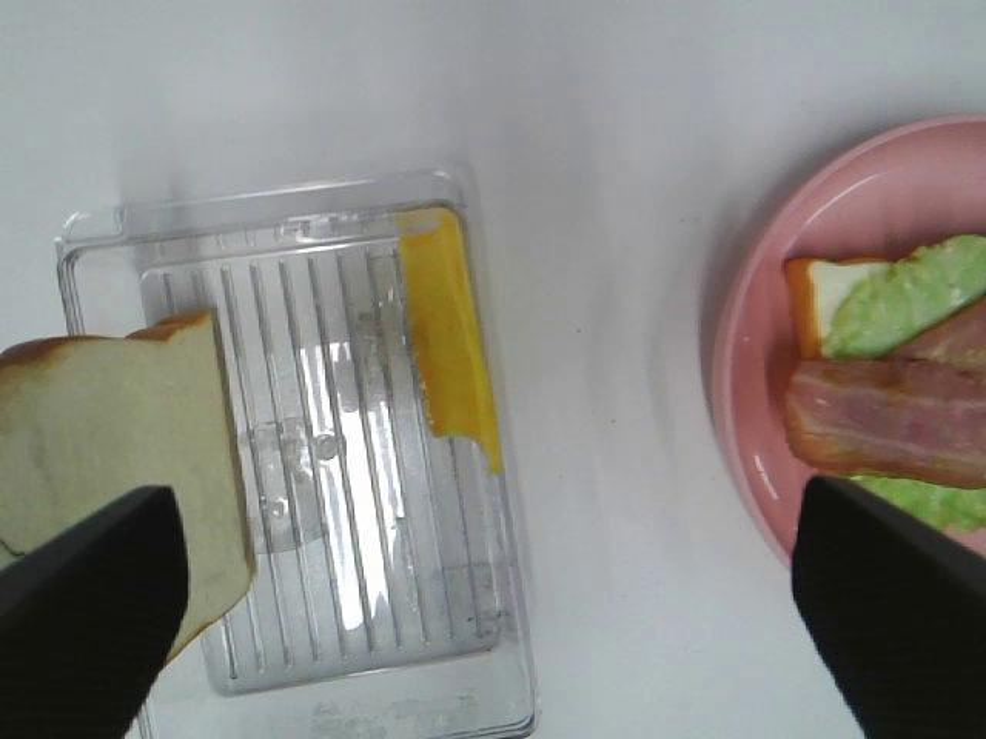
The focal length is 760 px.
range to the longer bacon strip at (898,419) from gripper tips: 223 millimeters
